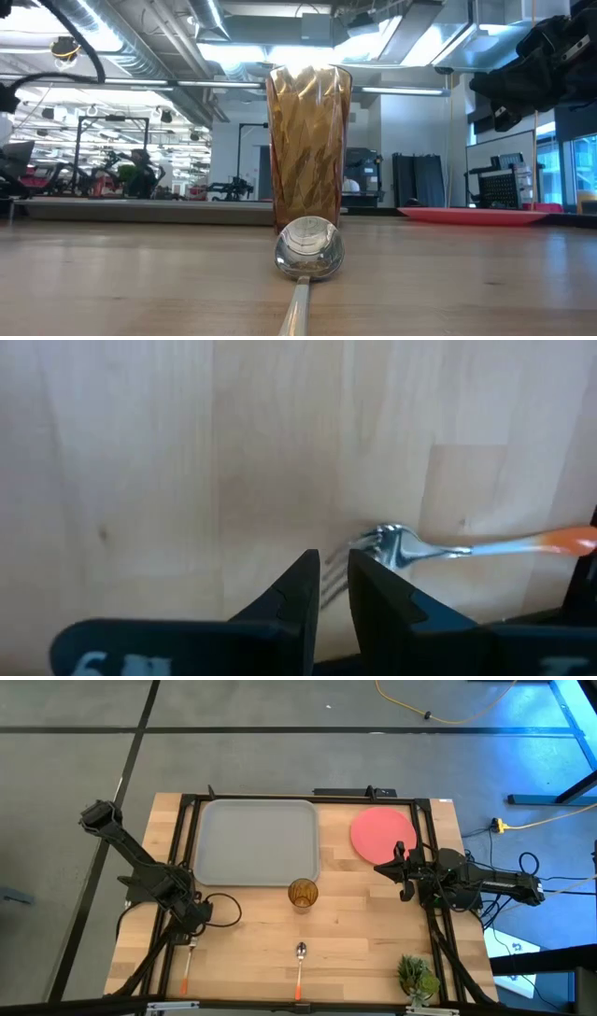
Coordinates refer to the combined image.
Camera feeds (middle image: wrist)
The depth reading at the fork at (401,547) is fifteen centimetres.
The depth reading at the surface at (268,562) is thirteen centimetres.
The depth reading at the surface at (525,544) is eighteen centimetres.
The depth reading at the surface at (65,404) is nine centimetres.
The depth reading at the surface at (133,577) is eleven centimetres.
